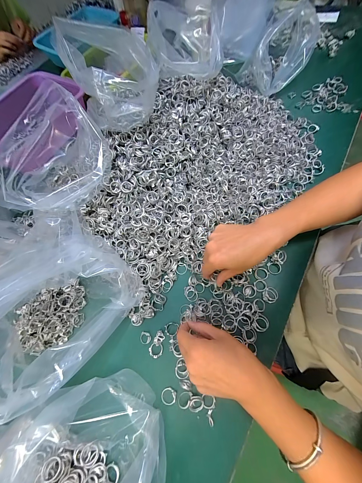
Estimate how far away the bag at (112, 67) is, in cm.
35.8
